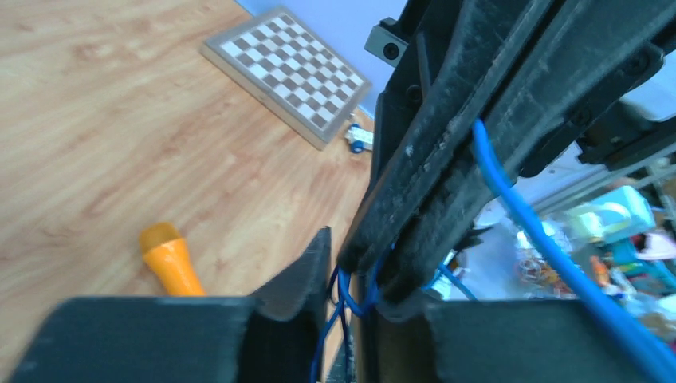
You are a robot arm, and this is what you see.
### between the spot at pixel (238,31) and the spot at pixel (291,247) which is further from camera
Tell me briefly.
Probably the spot at pixel (238,31).

### Say whether the spot at pixel (561,175) sits closer to the lens than the spot at pixel (386,215) does. Answer yes or no.
No

### please estimate depth for the spot at pixel (402,35)
Tell me briefly.
0.125 m from the camera.

### How far does the camera sit from the spot at pixel (183,142)? Tell me briefly.
0.518 m, roughly.

### The spot at pixel (294,136) is how far from the camera? Tell me briefly.
The camera is 0.653 m from the spot at pixel (294,136).

### How far is the spot at pixel (561,175) away from the spot at pixel (238,31)? Tell me briefly.
Roughly 0.782 m in a straight line.

